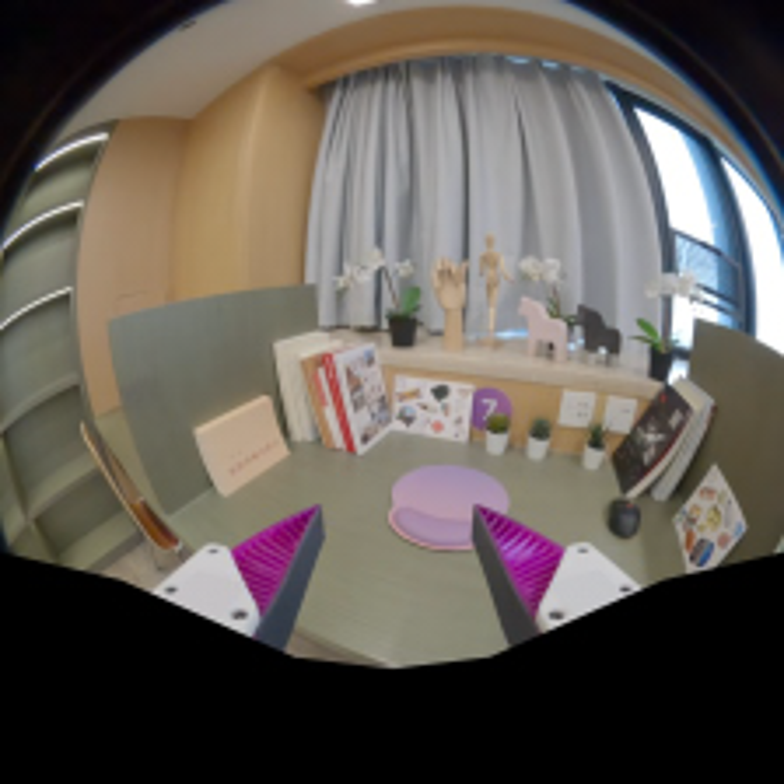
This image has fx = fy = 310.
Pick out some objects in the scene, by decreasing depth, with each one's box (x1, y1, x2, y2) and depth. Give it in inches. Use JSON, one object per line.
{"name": "white orchid plant", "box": [336, 248, 420, 318], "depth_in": 33.2}
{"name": "book", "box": [392, 374, 476, 441], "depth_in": 30.7}
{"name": "wooden mannequin figure", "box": [480, 234, 514, 346], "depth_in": 30.5}
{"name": "book", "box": [329, 343, 392, 455], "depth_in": 29.5}
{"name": "wooden hand model", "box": [430, 259, 469, 350], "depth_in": 29.2}
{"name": "book", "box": [273, 332, 329, 441], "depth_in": 28.4}
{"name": "white orchid plant", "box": [518, 256, 578, 326], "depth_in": 28.2}
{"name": "pink horse figurine", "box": [518, 298, 567, 360], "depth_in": 27.5}
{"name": "small potted plant", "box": [486, 413, 511, 455], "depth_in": 27.5}
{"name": "book", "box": [298, 340, 343, 448], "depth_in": 27.4}
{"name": "small potted plant", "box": [525, 416, 553, 462], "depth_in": 25.4}
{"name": "book", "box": [192, 396, 290, 497], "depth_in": 23.8}
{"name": "small potted plant", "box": [581, 424, 606, 469], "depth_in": 22.9}
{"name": "purple mouse pad", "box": [388, 466, 508, 550], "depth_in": 21.1}
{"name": "black computer mouse", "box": [609, 497, 640, 539], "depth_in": 15.3}

